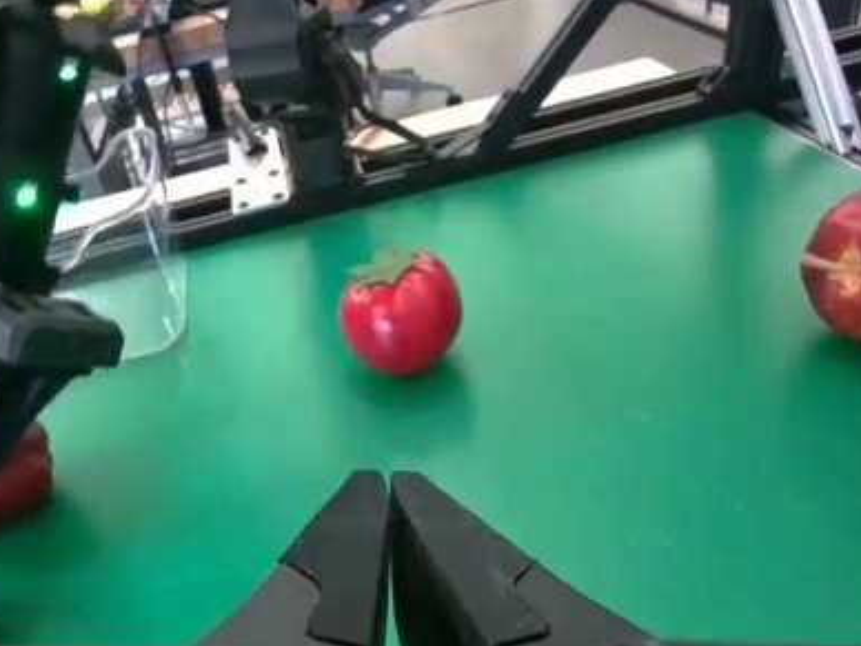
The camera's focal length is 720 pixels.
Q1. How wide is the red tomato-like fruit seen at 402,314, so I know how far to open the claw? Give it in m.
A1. roughly 0.065m

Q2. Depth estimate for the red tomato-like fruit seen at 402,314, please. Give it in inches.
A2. roughly 14.9in

